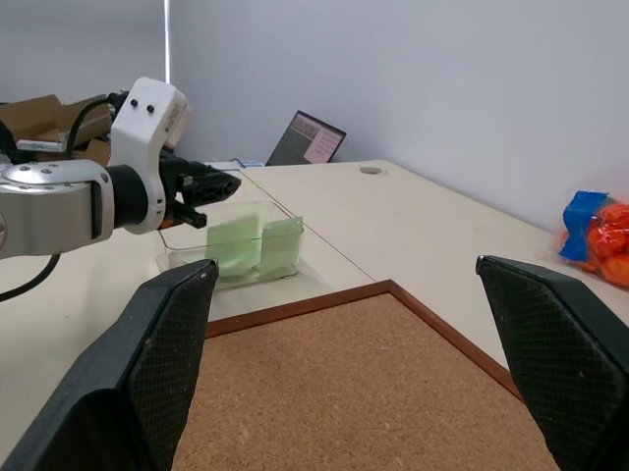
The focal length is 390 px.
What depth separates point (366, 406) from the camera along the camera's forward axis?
10.71 inches

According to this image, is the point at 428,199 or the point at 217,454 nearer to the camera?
the point at 217,454

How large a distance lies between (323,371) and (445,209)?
0.506 m

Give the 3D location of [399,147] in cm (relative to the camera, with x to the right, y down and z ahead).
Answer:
(21.9, -21.7, 95.1)

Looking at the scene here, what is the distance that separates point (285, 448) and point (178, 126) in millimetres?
241

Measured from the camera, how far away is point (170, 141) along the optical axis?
0.297 meters

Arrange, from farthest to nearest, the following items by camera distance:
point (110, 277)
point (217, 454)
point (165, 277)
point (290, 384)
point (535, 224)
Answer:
point (535, 224) → point (110, 277) → point (290, 384) → point (217, 454) → point (165, 277)

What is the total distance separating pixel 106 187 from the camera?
26.3 cm

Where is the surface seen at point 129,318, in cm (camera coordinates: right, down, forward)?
(-3.2, 1.5, 6.8)

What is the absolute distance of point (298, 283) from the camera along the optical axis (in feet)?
1.415

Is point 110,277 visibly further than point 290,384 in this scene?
Yes

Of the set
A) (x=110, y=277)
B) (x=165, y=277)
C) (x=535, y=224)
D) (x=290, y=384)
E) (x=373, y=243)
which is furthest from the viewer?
(x=535, y=224)

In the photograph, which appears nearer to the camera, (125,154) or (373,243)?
(125,154)

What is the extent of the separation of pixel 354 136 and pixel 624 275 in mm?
739

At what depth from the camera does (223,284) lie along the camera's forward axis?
40.6 cm

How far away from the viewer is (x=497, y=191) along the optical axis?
0.747 metres

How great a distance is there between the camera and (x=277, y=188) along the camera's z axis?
0.725 meters

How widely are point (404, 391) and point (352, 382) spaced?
0.130 ft

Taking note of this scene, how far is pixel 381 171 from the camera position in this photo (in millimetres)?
907

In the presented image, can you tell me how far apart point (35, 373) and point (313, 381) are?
19.9 cm

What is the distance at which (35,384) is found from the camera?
0.262m

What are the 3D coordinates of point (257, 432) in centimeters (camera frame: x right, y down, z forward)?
(-3.4, 12.6, 24.4)

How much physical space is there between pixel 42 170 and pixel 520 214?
0.730 metres
